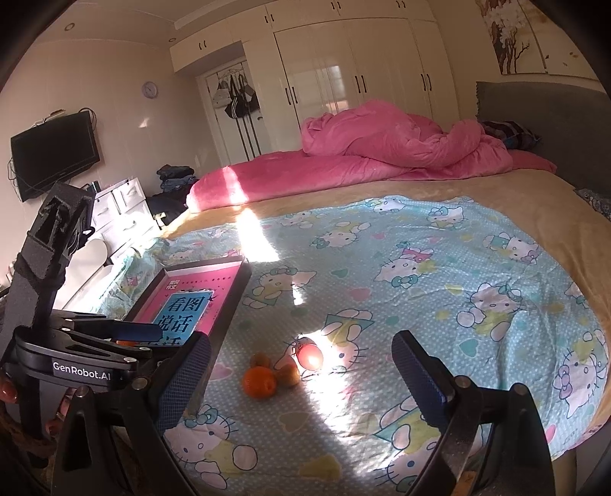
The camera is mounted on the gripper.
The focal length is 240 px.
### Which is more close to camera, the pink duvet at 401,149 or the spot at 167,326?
spot at 167,326

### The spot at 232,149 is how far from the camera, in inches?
123.5

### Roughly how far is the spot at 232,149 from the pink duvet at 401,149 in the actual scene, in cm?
322.4

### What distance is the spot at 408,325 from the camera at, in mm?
264

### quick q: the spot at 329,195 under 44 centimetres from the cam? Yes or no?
No.

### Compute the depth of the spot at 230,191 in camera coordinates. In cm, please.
89.2

